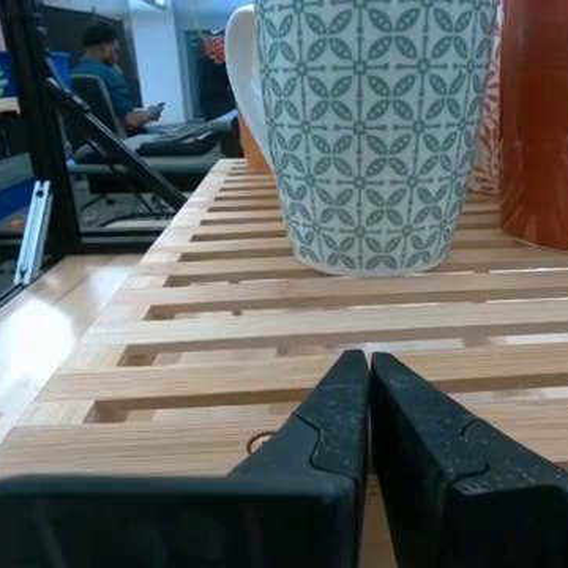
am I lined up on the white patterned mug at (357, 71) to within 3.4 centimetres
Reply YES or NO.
NO
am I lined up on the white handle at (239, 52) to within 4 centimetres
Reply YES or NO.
NO
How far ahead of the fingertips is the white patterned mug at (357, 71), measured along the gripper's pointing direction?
Roughly 6.9 centimetres.
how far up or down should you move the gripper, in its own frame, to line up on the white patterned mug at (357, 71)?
It's 6.2 centimetres up.
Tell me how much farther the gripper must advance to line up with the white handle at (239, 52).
Looks like 12.2 centimetres.
